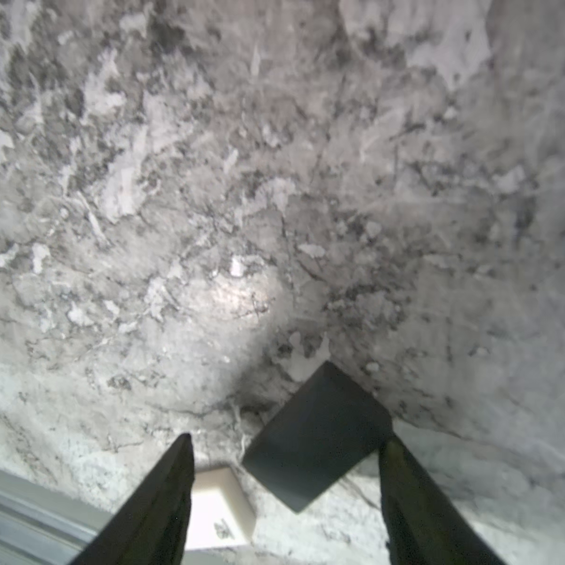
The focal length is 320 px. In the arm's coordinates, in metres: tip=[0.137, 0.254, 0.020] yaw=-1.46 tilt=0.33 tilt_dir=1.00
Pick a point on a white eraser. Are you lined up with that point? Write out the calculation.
White eraser: at (221, 509)
Where the gripper would land: (289, 455)
Gap right in the image ≈ -0.026 m
Gap up in the image ≈ -0.030 m
Image right, in the arm's axes = (cos(yaw), sin(yaw)) = (cos(-1.46), sin(-1.46)) = (0.111, -0.994)
Image up, in the arm's axes = (-sin(yaw), cos(yaw)) = (0.994, 0.111)
Move = gap right × image right + gap up × image up = -0.026 × (0.111, -0.994) + (-0.030) × (0.994, 0.111) = (-0.033, 0.023) m
New position = tip + move = (0.137, 0.254) + (-0.033, 0.023) = (0.104, 0.277) m
Distance to move = √((-0.033)² + 0.023²) = 0.040 m
Lined up (within 0.02 m)? 0.040 ≥ 0.02, so no
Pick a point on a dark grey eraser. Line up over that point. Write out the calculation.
Dark grey eraser: at (314, 435)
Where the gripper would land: (289, 455)
Gap right in the image ≈ 0.007 m
Gap up in the image ≈ 0.009 m
Image right, in the arm's axes = (cos(yaw), sin(yaw)) = (cos(-1.46), sin(-1.46)) = (0.111, -0.994)
Image up, in the arm's axes = (-sin(yaw), cos(yaw)) = (0.994, 0.111)
Move = gap right × image right + gap up × image up = 0.007 × (0.111, -0.994) + 0.009 × (0.994, 0.111) = (0.010, -0.006) m
New position = tip + move = (0.137, 0.254) + (0.010, -0.006) = (0.147, 0.248) m
Distance to move = √(0.010² + (-0.006)²) = 0.012 m
Lined up already (within 0.02 m)? 0.012 < 0.02, so yes
